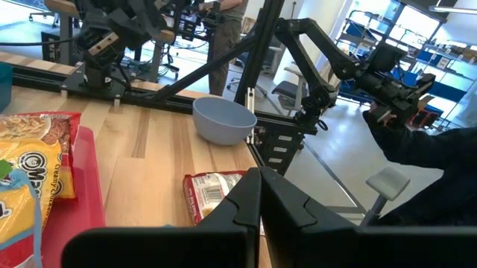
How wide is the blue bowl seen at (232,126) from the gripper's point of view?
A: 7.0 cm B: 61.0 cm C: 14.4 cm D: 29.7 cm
C
